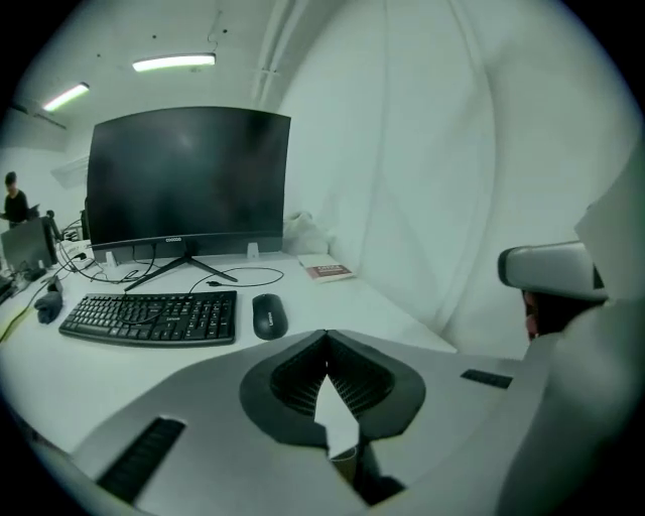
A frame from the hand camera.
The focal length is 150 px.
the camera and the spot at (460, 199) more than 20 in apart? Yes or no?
no

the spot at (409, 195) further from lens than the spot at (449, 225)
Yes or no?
yes

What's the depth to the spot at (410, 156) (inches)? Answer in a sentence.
The camera sees the spot at (410, 156) at a depth of 12.1 in.

